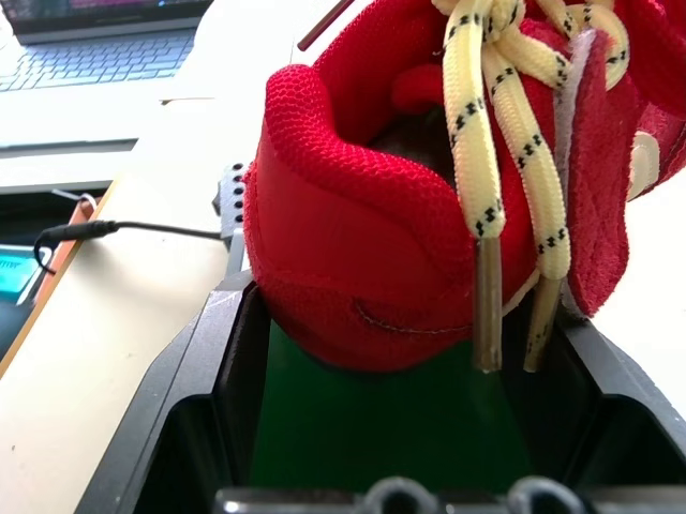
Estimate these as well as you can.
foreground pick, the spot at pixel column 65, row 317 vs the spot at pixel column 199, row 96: spot at pixel column 65, row 317
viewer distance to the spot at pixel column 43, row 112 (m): 0.471
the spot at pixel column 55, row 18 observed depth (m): 0.554
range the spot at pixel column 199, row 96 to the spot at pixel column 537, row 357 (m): 0.320
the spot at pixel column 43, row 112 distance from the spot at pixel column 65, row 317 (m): 0.372
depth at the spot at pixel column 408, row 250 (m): 0.059
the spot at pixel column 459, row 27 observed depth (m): 0.059
